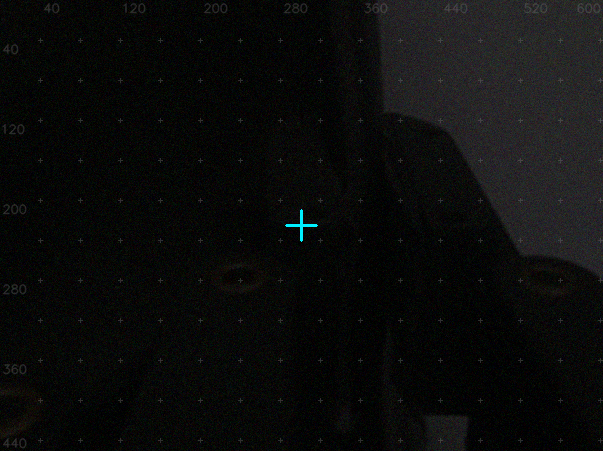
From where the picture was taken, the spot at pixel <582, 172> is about 159mm away.
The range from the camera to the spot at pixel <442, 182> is 91mm.
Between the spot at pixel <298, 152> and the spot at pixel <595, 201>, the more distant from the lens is the spot at pixel <595, 201>.
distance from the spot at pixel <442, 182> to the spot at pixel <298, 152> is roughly 21mm
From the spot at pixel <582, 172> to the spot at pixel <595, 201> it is 8mm.
